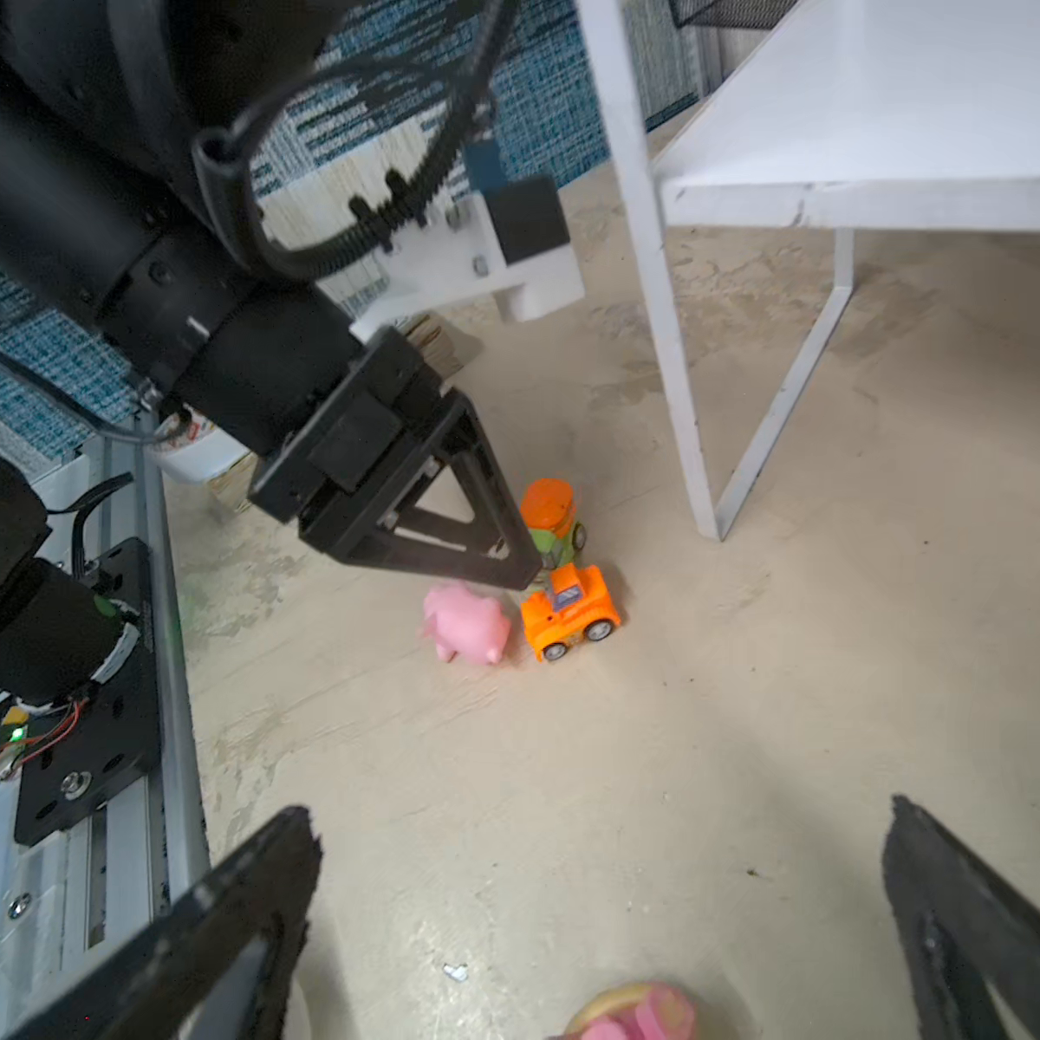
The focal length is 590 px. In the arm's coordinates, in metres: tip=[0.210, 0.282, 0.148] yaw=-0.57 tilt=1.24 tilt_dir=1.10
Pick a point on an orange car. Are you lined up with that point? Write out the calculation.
Orange car: at (568, 612)
Spot straight below the gripper: (710, 975)
Error right in the image ≈ -0.044 m
Error up in the image ≈ 0.123 m
Image right, in the arm's axes = (cos(yaw), sin(yaw)) = (cos(-0.57), sin(-0.57)) = (0.842, -0.540)
Image up, in the arm's axes = (-sin(yaw), cos(yaw)) = (0.540, 0.842)
Move = error right × image right + error up × image up = -0.044 × (0.842, -0.540) + 0.123 × (0.540, 0.842) = (0.029, 0.127) m
New position = tip + move = (0.210, 0.282) + (0.029, 0.127) = (0.239, 0.409) m
Distance to move = √(0.029² + 0.127²) = 0.130 m
Lined up (within 0.02 m)? 0.130 ≥ 0.02, so no
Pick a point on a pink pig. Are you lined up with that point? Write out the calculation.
Pink pig: at (469, 626)
Spot straight below the gripper: (710, 975)
Error right in the image ≈ -0.090 m
Error up in the image ≈ 0.123 m
Image right, in the arm's axes = (cos(yaw), sin(yaw)) = (cos(-0.57), sin(-0.57)) = (0.842, -0.540)
Image up, in the arm's axes = (-sin(yaw), cos(yaw)) = (0.540, 0.842)
Move = error right × image right + error up × image up = -0.090 × (0.842, -0.540) + 0.123 × (0.540, 0.842) = (-0.009, 0.152) m
New position = tip + move = (0.210, 0.282) + (-0.009, 0.152) = (0.201, 0.434) m
Distance to move = √((-0.009)² + 0.152²) = 0.152 m
Lined up (within 0.02 m)? 0.152 ≥ 0.02, so no
